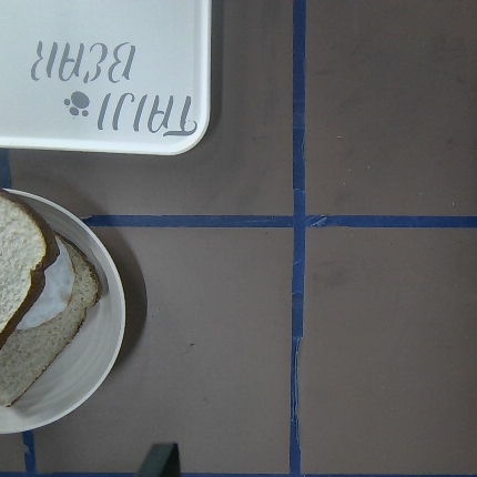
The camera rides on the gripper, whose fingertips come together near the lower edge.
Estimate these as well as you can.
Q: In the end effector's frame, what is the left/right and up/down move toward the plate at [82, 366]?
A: It's 19.5 centimeters to the left and 5.3 centimeters down in the gripper's frame.
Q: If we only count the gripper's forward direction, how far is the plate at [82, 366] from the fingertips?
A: Estimated 27.6 centimeters.
